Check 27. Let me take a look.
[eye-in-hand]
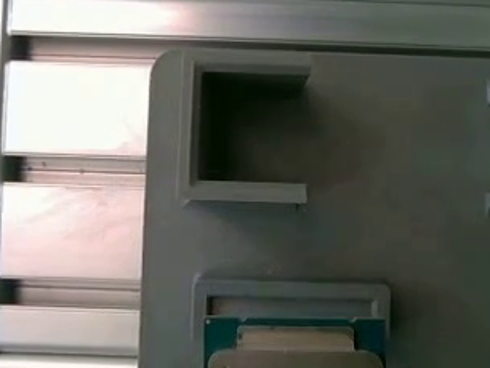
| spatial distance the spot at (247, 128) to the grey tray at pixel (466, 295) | 86 mm |
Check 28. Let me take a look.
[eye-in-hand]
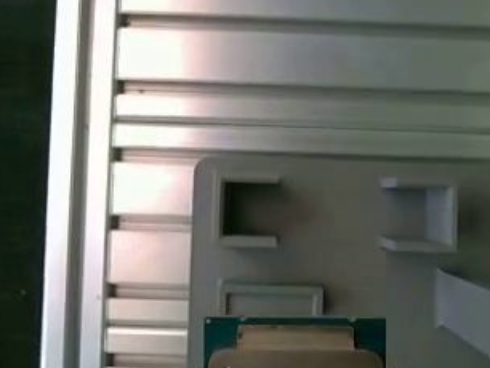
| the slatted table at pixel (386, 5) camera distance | 373 mm |
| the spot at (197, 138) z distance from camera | 374 mm |
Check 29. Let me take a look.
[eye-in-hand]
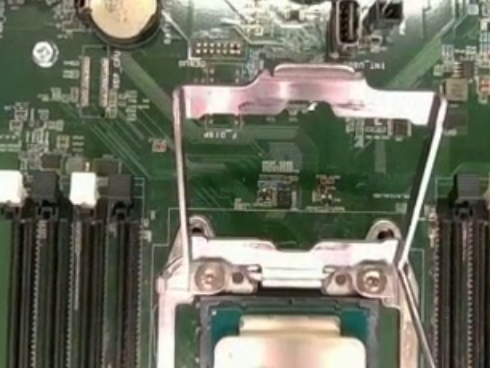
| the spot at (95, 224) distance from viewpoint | 183 mm |
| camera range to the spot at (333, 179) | 189 mm |
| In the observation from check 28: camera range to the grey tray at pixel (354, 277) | 366 mm |
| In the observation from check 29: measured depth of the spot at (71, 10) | 189 mm |
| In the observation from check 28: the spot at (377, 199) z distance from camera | 367 mm |
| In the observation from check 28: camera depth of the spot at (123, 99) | 374 mm |
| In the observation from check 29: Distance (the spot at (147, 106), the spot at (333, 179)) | 59 mm |
